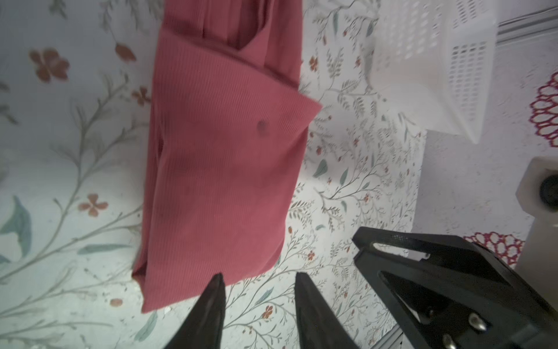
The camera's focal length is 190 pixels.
Input: Determine if the end effector, advanced 0.1 m along its pointing direction, would still be short of the white perforated basket at (431, 71).
Output: yep
Input: Looking at the gripper, is the red cloth at (231, 114) off to its left or its right?
Output: left
Input: how far is the white perforated basket at (431, 71) off the gripper centerline, left or right? (in metres)
Output: right 0.203 m
Input: What is the projected distance from the fingertips to the red cloth at (231, 114) along the approach direction? (in metres)
Output: around 0.089 m
